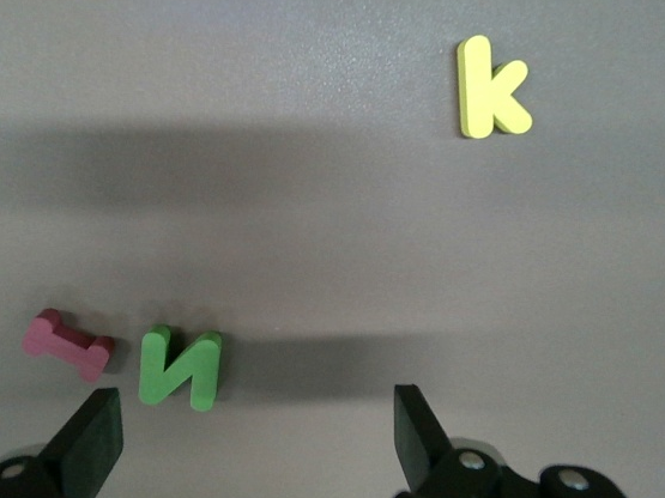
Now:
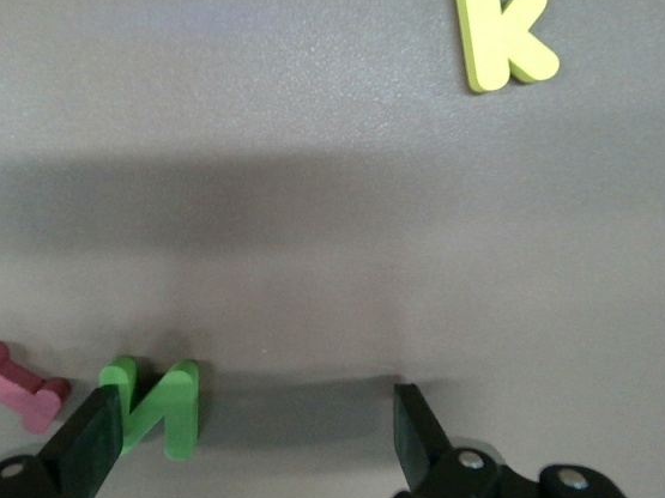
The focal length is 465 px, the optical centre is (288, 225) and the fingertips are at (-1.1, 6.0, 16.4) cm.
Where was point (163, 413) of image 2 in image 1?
[191, 373]
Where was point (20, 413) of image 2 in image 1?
[76, 365]
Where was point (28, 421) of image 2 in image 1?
[82, 372]
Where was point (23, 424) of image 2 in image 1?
[78, 374]
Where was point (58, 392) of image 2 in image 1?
[105, 347]
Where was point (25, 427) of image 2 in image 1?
[81, 376]
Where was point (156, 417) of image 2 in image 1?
[185, 376]
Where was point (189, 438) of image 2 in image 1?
[212, 394]
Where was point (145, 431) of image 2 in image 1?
[175, 387]
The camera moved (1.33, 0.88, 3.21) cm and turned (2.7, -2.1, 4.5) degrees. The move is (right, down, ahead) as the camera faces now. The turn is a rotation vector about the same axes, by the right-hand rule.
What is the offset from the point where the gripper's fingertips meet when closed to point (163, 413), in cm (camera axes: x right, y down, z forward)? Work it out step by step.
Same point in image 1: (191, 373)
Lens distortion: small
Without the rotation = (191, 373) rotated by (-2.7, 2.1, -4.5) degrees = (220, 403)
Disparity in x = 220 - 163 = 57 px
Pixels from centre = 220 - 288 = -68 px
Depth = (focal length * move right - pixels from centre * move ahead) / disparity = (465 * 1.33 - (-68) * 3.21) / 57 = (618.45 - (-218.28)) / 57 = 836.73 / 57 = 14.7 cm
Right of the camera = (x - centre x) * depth / focal length = (163 - 288) * 14.7 / 465 = -4.0 cm
Down from the camera = (y - centre y) * depth / focal length = (413 - 225) * 14.7 / 465 = 5.9 cm
From the fingertips = (right, down, depth) - fingertips = (-4.0, 5.9, 14.7) - (-1.1, 6.0, 16.4) = (-2.9, -0.1, -1.7) cm
Between the fingers? maybe
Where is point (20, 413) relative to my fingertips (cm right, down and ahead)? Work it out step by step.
Same point in image 1: (76, 365)
Lens distortion: small
Without the rotation = (76, 365) rotated by (-2.7, 2.1, -4.5) degrees = (105, 403)
Disparity in x = 105 - 20 = 85 px
Pixels from centre = 105 - 288 = -183 px
Depth = (focal length * move right - pixels from centre * move ahead) / disparity = (465 * 1.33 - (-183) * 3.21) / 85 = (618.45 - (-587.43)) / 85 = 1205.88 / 85 = 14.2 cm
Right of the camera = (x - centre x) * depth / focal length = (20 - 288) * 14.2 / 465 = -8.2 cm
Down from the camera = (y - centre y) * depth / focal length = (413 - 225) * 14.2 / 465 = 5.7 cm
From the fingertips = (right, down, depth) - fingertips = (-8.2, 5.7, 14.2) - (-1.1, 6.0, 16.4) = (-7.1, -0.3, -2.2) cm
Between the fingers? no
